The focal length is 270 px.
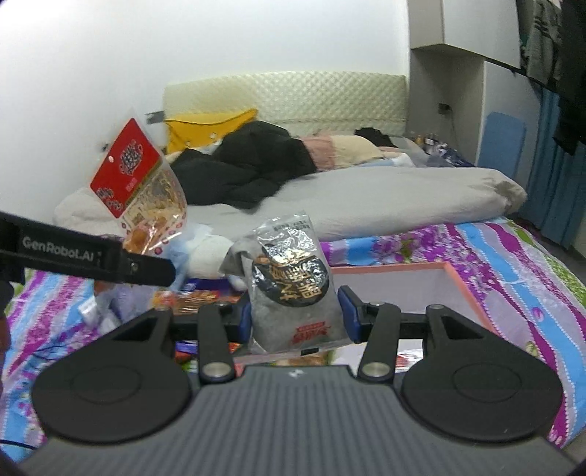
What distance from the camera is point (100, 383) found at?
0.138 ft

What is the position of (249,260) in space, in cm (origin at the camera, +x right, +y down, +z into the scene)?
(-2.4, 1.6, 13.5)

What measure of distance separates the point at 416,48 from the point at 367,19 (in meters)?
0.42

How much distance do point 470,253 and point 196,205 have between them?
812 millimetres

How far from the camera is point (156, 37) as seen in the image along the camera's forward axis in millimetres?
1494

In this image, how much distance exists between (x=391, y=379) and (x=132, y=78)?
2380 mm

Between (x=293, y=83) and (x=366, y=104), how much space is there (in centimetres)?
54.0

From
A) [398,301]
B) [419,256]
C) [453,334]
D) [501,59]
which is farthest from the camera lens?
[501,59]

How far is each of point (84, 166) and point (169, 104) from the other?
0.77 metres

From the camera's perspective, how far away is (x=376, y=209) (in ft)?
2.39

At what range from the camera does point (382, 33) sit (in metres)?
1.58

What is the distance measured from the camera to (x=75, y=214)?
2.382 ft

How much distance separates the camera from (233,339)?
0.09 metres

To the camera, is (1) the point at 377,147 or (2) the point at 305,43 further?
(2) the point at 305,43

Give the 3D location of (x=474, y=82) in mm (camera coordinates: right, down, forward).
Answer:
(1238, -1012, 1397)

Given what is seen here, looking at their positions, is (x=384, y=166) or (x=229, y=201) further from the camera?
(x=384, y=166)

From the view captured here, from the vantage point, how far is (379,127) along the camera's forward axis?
1.84m

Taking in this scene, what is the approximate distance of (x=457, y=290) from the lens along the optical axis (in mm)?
382

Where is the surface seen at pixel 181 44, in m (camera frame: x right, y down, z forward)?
(-0.855, -1.360, 1.555)

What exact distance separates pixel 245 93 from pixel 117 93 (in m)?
1.10

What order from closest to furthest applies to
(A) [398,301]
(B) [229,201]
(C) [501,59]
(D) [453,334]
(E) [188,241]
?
1. (D) [453,334]
2. (A) [398,301]
3. (E) [188,241]
4. (B) [229,201]
5. (C) [501,59]

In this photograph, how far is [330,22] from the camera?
154.5 centimetres

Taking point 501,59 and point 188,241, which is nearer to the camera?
point 188,241
